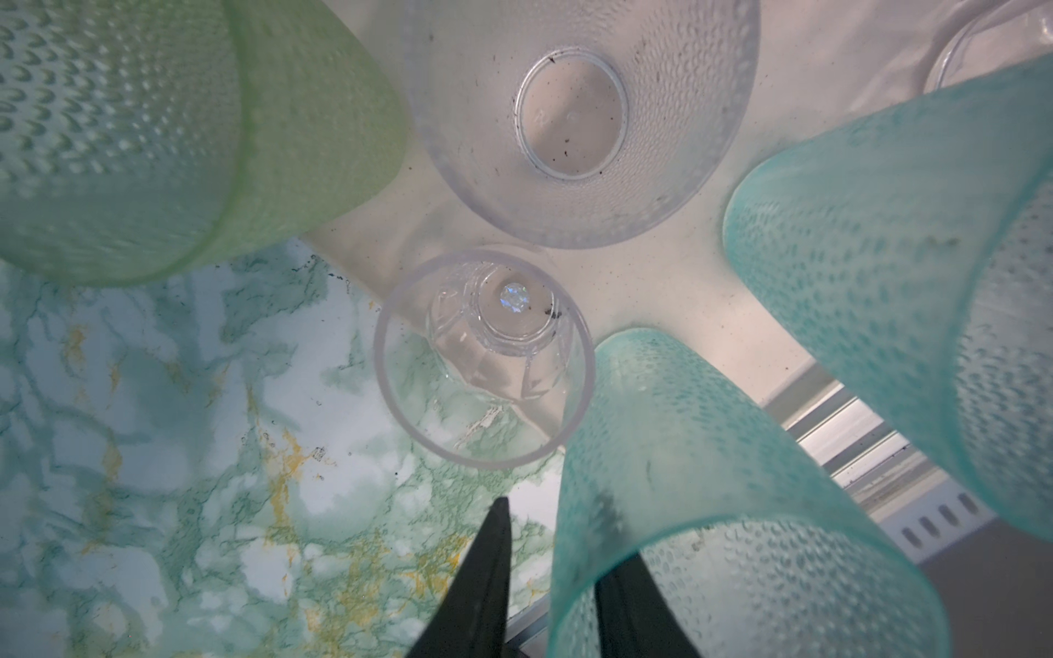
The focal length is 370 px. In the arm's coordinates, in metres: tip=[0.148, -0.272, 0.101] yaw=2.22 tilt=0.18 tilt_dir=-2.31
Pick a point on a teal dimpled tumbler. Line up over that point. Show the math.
Teal dimpled tumbler: at (890, 227)
Where the gripper would land: (546, 518)
Gap right in the image ≈ 0.063 m
Gap up in the image ≈ 0.069 m
Image right, in the arm's axes = (cos(yaw), sin(yaw)) = (cos(2.22), sin(2.22)) = (-0.605, 0.797)
Image up, in the arm's axes = (-sin(yaw), cos(yaw)) = (-0.797, -0.605)
Move = gap right × image right + gap up × image up = 0.063 × (-0.605, 0.797) + 0.069 × (-0.797, -0.605) = (-0.093, 0.008) m
Target = tip + move = (0.148, -0.272) + (-0.093, 0.008) = (0.055, -0.264) m
Distance to move = √((-0.093)² + 0.008²) = 0.093 m
Lined up to begin with (within 0.02 m)? 0.093 ≥ 0.02, so no
